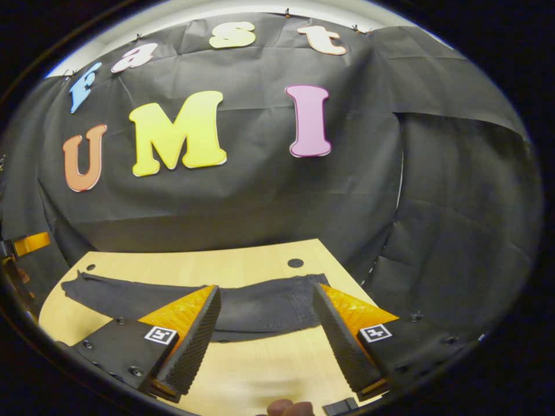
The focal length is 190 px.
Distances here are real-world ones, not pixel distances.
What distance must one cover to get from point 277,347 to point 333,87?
0.914 m

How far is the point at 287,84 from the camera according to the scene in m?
0.527

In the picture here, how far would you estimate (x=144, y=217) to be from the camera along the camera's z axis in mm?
560

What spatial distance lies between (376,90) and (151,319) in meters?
0.982

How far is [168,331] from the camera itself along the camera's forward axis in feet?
0.195

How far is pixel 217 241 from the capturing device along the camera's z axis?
668 mm

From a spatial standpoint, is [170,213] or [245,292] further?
[170,213]

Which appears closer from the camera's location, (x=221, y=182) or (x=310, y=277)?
(x=310, y=277)

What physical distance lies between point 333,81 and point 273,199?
593 mm

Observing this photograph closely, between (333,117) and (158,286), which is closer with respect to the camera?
(158,286)

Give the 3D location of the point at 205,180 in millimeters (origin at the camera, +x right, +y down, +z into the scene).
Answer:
(-235, -104, 571)

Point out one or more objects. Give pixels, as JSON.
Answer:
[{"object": "light wooden table", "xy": [253, 370]}]

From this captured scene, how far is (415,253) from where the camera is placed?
0.668m

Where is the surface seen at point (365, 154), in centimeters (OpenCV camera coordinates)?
(36.3, -24.9, 67.2)

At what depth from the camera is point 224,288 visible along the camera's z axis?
46.3 centimetres

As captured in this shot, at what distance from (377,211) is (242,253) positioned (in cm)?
60.2

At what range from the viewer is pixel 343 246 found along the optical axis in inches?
30.47

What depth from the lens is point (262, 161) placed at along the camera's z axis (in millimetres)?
592
